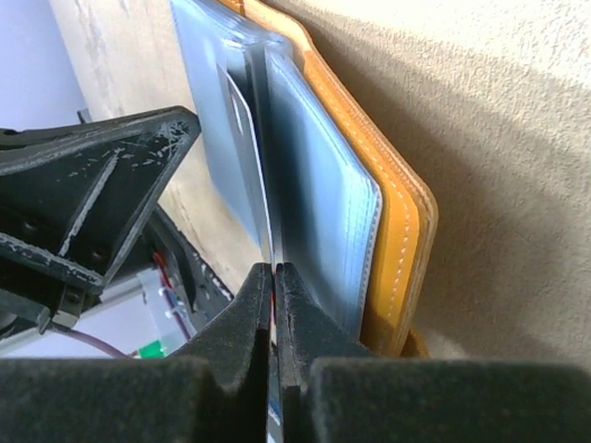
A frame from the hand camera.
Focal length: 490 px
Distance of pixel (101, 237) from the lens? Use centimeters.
about 21.2 cm
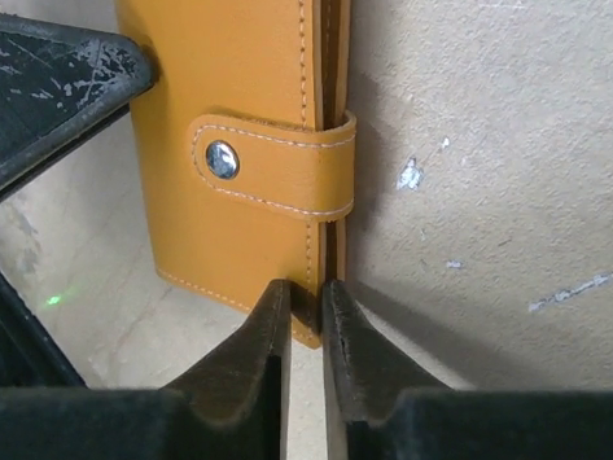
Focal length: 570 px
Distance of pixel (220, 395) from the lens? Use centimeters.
about 7.5 cm
